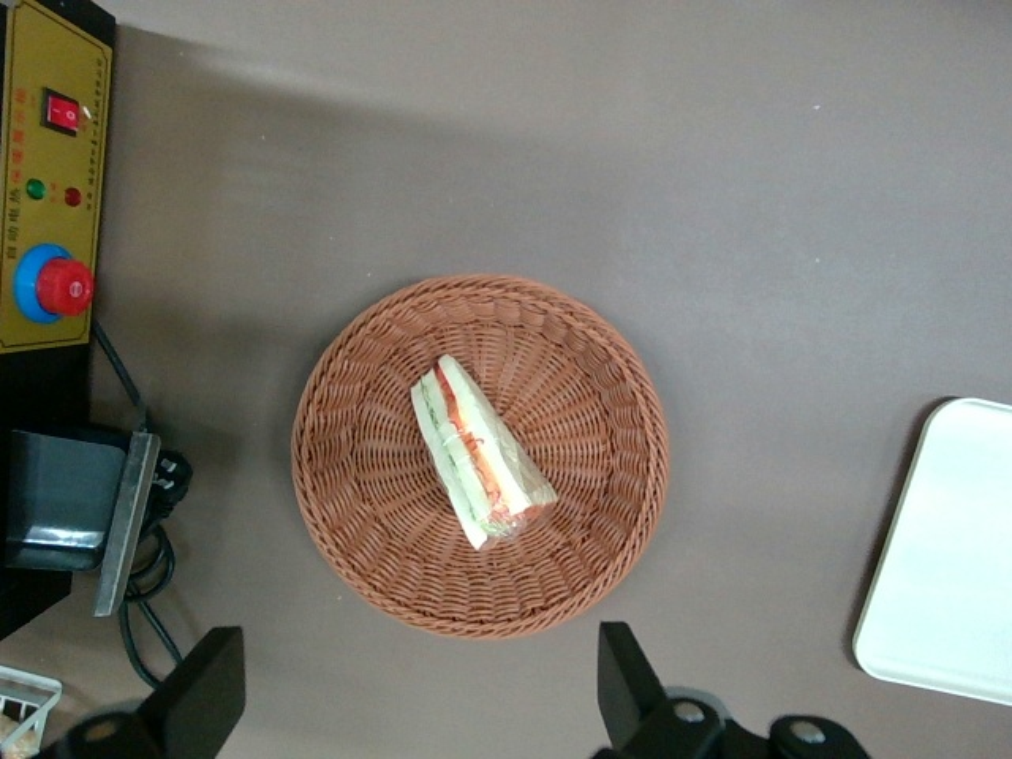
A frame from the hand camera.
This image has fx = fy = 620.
- estimated width of the round wicker basket: 11.5 inches
